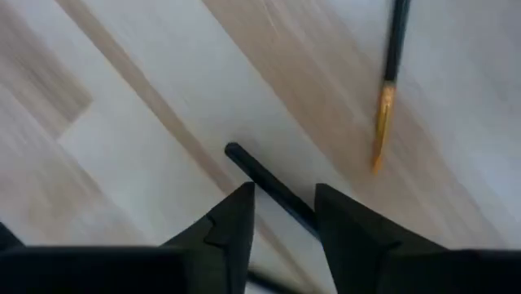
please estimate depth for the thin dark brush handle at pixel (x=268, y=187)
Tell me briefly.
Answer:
Depth: 11.1 cm.
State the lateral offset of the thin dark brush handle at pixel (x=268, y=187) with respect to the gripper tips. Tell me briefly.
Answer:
Something like 0.7 cm left.
